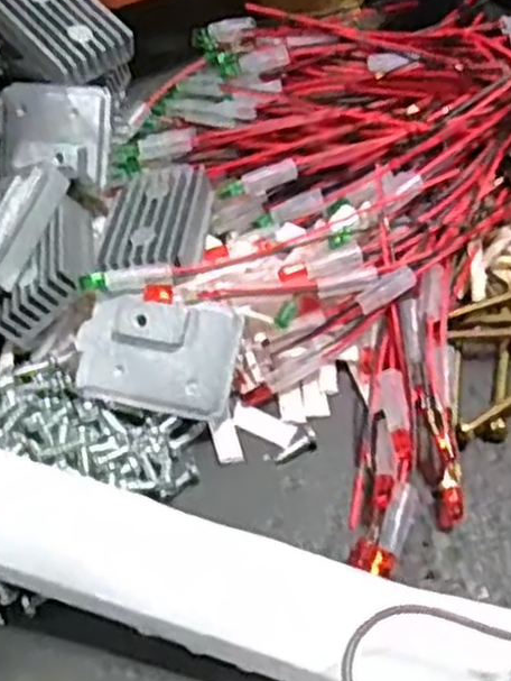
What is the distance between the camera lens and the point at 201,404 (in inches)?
9.88

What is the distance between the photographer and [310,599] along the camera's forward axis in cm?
21.2

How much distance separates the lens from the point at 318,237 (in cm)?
27.6

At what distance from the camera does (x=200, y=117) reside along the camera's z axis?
315 millimetres

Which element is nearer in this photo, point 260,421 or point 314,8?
point 260,421

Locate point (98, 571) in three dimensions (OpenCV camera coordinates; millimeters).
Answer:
(-37, 54, 213)

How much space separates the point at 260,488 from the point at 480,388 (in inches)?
2.83

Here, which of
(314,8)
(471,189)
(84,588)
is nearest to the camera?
(84,588)

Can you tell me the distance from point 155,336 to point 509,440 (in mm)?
106

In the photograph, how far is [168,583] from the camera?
0.214m

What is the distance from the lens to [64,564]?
21.3 centimetres

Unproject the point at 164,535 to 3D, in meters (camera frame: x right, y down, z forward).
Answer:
(-0.022, 0.047, 0.220)

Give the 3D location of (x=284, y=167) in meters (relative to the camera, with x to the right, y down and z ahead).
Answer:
(0.010, -0.058, 0.290)

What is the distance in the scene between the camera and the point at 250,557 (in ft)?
0.716

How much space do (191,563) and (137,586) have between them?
14 millimetres

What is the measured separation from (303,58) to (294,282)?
0.358 feet

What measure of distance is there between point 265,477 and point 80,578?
62mm

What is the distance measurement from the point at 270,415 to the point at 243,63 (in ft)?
0.458

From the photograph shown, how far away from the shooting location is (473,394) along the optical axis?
26.1 cm

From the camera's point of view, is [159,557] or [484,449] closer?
[159,557]

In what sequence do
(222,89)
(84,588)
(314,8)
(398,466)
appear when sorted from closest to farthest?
(84,588), (398,466), (222,89), (314,8)

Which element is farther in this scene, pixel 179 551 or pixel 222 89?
pixel 222 89

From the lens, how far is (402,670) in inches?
8.01
